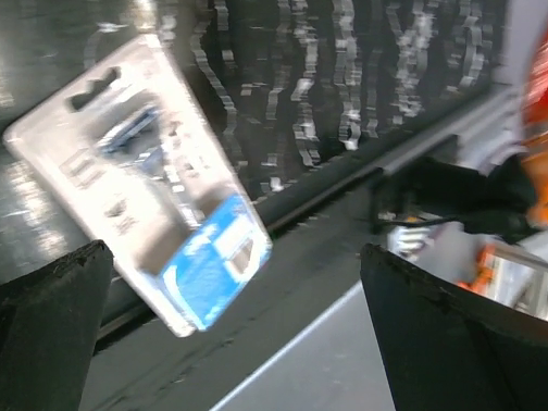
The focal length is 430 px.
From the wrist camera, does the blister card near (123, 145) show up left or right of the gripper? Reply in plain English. I'd say left.
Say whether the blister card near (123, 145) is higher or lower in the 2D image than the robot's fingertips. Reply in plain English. In the 2D image, the blister card near (123, 145) appears higher than the robot's fingertips.
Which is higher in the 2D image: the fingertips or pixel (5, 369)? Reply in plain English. In the 2D image, the fingertips appear higher than pixel (5, 369).
